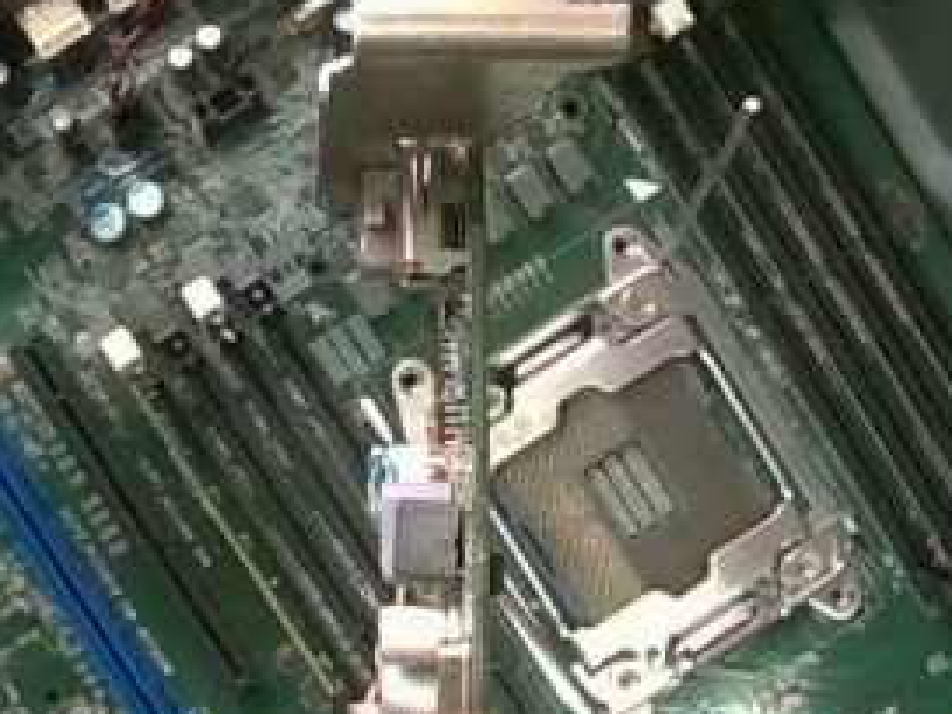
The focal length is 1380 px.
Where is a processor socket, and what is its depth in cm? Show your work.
Location: (670, 516)
Edge pixels: (536, 330), (729, 648)
Span in pixels = sqrt((729 - 536)^2 + (648 - 330)^2) = 372 px
Actual span ≈ 8.4 cm
Distance from the camera = focal length * actual span / span in pixels = 1380 * 8.4 / 372 = 31.2 cm
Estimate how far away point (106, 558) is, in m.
0.309
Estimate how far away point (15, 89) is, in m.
0.305
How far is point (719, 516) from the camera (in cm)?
30.9
